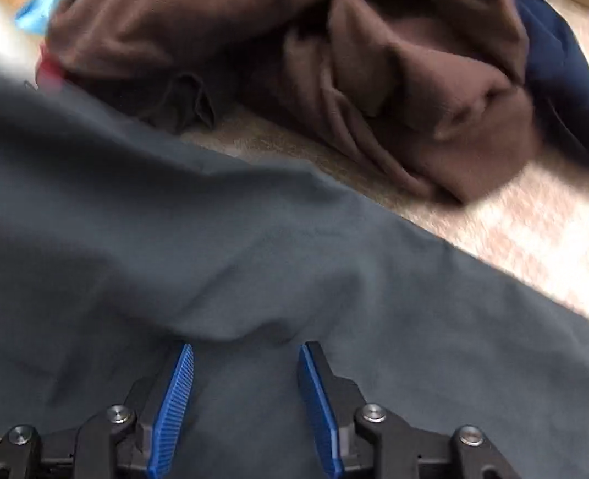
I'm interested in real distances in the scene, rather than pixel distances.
- What is the Euclidean distance between the spot at pixel (438, 377) and the spot at pixel (504, 441)?
- 4.7 cm
- Pick the nearer of the spot at pixel (521, 181) and the spot at pixel (378, 296).
- the spot at pixel (378, 296)
- Estimate the true distance between the spot at pixel (510, 355) and the spot at pixel (378, 296).
- 7.2 cm
- distance from the spot at pixel (516, 168) to the spot at pixel (360, 66)?
- 12.3 cm
